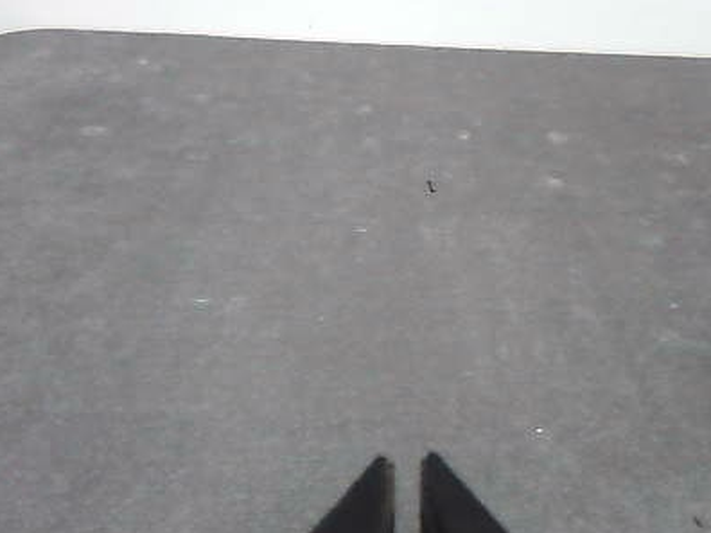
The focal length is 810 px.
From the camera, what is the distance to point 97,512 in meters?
0.27

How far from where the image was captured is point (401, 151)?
0.53m

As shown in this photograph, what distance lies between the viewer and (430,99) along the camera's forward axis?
611 mm

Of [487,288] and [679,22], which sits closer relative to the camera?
[487,288]

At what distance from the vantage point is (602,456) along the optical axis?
294 millimetres

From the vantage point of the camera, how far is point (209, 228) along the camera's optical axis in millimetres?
433

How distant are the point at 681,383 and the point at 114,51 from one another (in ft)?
1.74

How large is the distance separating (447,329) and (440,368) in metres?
0.03

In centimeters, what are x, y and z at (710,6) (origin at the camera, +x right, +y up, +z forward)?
(31.1, 22.9, 70.5)

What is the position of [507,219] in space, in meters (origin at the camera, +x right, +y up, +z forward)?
(0.085, 0.026, 0.452)

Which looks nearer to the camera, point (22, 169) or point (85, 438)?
point (85, 438)

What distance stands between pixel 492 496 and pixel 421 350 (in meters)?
0.09

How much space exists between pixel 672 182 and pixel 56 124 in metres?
0.40

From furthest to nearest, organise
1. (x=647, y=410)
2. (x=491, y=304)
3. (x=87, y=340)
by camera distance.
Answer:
(x=491, y=304)
(x=87, y=340)
(x=647, y=410)

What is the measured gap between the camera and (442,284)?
393mm

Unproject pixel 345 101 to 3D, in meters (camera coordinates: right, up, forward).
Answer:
(-0.007, 0.121, 0.601)

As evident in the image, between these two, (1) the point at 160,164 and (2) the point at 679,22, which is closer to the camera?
(1) the point at 160,164

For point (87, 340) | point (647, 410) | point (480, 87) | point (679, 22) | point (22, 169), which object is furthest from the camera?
point (679, 22)

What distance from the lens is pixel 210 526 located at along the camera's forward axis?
266 mm

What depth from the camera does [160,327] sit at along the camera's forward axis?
35.8 centimetres

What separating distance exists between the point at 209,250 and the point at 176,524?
175mm

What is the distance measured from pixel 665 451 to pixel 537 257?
142 mm

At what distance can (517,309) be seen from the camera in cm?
37.5
